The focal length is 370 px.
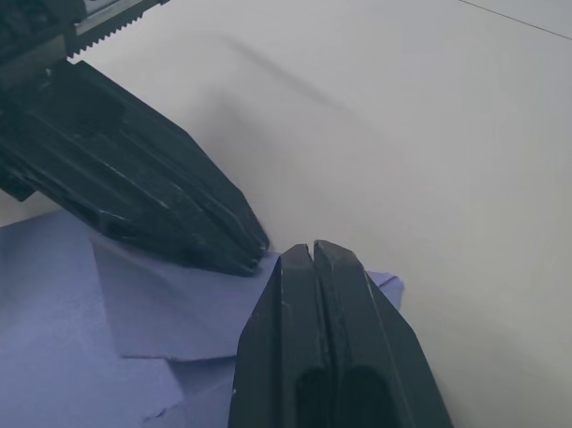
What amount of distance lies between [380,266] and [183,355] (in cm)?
5.6

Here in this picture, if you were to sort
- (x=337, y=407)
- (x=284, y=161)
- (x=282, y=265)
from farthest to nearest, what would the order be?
(x=284, y=161), (x=282, y=265), (x=337, y=407)

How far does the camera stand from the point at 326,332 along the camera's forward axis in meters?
0.063

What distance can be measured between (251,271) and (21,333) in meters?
0.065

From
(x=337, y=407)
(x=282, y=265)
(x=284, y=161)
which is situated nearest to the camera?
(x=337, y=407)

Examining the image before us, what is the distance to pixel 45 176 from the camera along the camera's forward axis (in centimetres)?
8.4

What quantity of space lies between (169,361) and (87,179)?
48 millimetres

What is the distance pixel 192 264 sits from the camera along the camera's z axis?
9.6cm

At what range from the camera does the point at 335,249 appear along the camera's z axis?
0.086 meters

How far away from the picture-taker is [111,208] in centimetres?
8.5

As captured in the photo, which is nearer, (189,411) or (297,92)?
(189,411)

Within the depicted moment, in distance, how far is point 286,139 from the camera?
140mm

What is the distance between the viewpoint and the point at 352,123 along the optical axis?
0.144 meters

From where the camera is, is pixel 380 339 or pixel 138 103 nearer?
pixel 380 339

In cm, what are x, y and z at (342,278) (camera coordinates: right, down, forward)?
(1.1, 1.3, 7.2)

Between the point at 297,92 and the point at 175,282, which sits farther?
the point at 297,92

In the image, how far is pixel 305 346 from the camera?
0.060 m

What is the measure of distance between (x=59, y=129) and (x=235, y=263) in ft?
0.180

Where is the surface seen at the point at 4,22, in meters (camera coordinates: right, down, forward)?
(-0.064, -0.044, 0.082)

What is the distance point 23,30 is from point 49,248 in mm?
59

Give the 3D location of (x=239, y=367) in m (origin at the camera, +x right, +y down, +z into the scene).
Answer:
(-0.008, 0.026, 0.062)

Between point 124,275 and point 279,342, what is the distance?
0.057 m

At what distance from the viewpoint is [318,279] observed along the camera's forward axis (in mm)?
74
